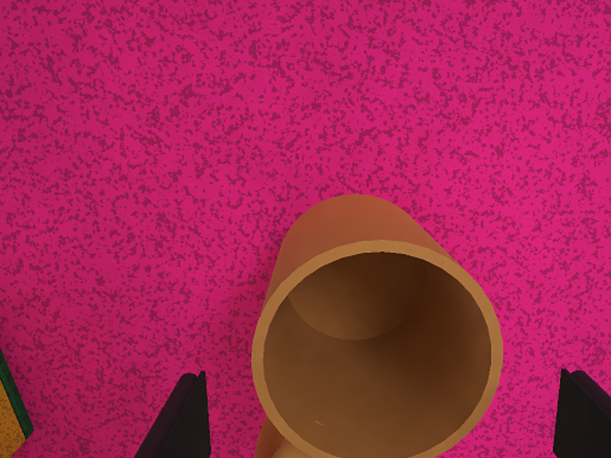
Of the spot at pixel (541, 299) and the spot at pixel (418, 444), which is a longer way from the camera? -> I'd go with the spot at pixel (541, 299).
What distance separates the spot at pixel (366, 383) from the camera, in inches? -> Looks like 6.8 inches.
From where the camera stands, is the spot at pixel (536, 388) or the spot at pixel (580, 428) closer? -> The spot at pixel (580, 428) sits closer.
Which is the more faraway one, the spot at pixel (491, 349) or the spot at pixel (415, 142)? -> The farther one is the spot at pixel (415, 142).
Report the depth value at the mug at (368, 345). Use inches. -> 7.9 inches or so.
